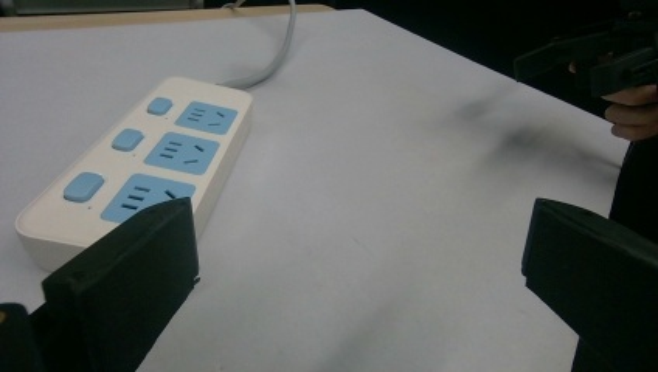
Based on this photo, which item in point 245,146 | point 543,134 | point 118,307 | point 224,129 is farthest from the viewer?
point 543,134

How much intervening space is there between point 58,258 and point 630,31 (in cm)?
43.0

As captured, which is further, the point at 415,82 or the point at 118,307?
the point at 415,82

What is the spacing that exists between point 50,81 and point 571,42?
0.454 meters

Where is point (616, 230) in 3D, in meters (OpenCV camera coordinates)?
(0.059, 0.009, 0.069)

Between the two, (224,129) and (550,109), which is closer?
(224,129)

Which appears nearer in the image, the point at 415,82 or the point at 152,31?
the point at 152,31

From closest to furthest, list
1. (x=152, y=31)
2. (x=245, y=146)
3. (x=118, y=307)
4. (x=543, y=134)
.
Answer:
(x=118, y=307) < (x=245, y=146) < (x=152, y=31) < (x=543, y=134)

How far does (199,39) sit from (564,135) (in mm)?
458

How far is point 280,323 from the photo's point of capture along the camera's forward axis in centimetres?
17.0

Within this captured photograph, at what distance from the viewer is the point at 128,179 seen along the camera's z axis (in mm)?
178

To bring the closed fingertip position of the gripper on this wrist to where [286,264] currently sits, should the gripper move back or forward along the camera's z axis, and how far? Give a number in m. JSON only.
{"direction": "forward", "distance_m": 0.082}

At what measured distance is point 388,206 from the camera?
9.90 inches

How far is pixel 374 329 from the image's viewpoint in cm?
17.8

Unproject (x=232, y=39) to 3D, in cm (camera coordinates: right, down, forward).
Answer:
(-11.9, -18.0, 41.1)

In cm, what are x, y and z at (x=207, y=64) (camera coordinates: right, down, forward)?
(-12.7, -12.7, 34.9)

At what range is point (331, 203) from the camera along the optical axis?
241 mm

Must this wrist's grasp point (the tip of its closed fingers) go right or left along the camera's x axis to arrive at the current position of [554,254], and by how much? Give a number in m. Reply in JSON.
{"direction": "right", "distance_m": 0.041}

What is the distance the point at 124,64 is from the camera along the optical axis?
0.316 m

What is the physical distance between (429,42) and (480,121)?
0.830 feet

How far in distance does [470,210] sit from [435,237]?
0.053 meters

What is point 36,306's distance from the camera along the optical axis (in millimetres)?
149

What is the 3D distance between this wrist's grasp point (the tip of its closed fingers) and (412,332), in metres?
0.105

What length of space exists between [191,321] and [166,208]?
10.6cm

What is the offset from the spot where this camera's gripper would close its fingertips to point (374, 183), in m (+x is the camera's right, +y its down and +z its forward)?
(0.027, -0.010, 0.155)

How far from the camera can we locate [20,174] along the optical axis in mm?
200

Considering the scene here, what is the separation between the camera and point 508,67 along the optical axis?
24.11 inches
